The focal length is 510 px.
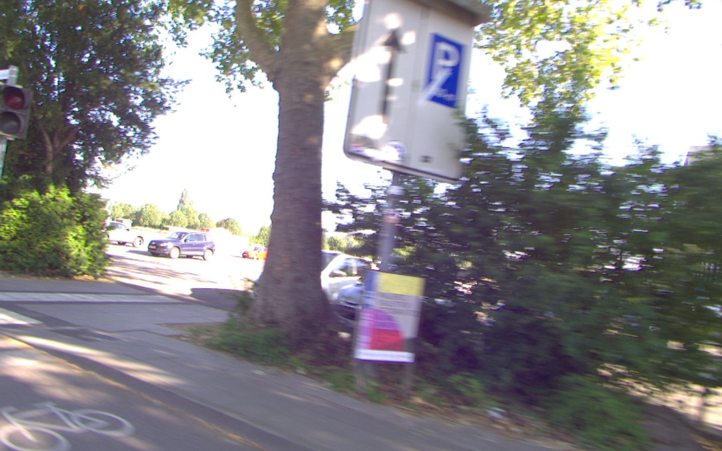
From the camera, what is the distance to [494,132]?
5.97 metres

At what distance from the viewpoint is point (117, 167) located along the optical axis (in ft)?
41.4

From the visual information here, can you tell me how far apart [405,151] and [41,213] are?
9.70 metres

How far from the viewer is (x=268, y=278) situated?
6.59 meters

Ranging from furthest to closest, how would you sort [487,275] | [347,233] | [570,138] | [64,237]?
[64,237], [347,233], [487,275], [570,138]

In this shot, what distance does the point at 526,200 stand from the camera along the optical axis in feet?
17.8

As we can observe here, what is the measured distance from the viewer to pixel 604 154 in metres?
6.12

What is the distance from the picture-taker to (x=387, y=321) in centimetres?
506

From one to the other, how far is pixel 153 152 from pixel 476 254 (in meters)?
9.35

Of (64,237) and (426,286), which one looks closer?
(426,286)

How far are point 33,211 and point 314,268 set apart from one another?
27.0 ft

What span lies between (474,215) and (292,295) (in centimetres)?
242

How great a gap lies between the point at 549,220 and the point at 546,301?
781 millimetres

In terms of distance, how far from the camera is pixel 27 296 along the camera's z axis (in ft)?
28.3

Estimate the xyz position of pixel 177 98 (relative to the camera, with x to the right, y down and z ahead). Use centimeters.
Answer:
(-506, -337, 1395)

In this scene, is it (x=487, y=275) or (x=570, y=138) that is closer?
(x=570, y=138)

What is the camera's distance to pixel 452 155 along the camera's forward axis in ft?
18.4

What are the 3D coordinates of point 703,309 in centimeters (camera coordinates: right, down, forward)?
(361, 86, 541)

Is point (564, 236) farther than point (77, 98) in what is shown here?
No

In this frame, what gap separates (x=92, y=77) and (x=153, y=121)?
1694mm

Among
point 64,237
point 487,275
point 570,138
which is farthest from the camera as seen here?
point 64,237

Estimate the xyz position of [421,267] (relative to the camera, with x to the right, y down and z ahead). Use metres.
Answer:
(0.84, 0.56, 7.02)

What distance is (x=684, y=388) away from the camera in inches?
202
